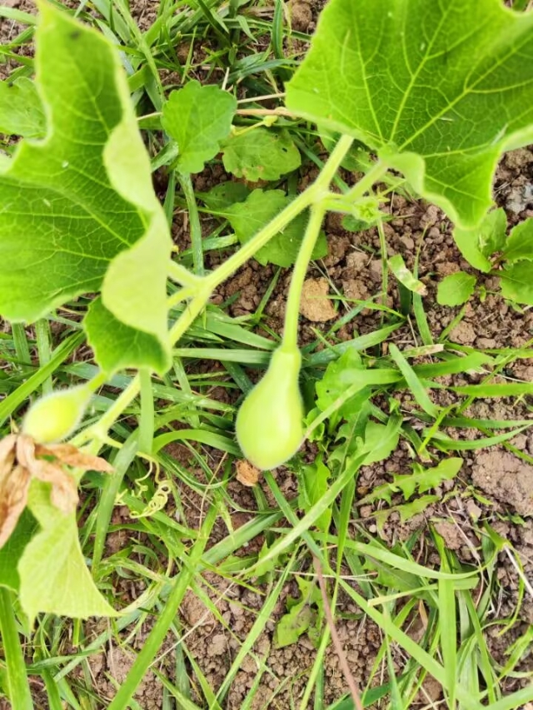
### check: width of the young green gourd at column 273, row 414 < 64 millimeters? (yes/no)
yes

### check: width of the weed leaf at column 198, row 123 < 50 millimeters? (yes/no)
yes

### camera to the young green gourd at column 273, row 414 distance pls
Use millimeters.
550 millimeters

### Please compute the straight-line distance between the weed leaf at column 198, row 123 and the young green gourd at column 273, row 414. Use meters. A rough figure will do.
0.17 meters

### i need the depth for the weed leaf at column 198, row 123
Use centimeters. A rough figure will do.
59 centimeters

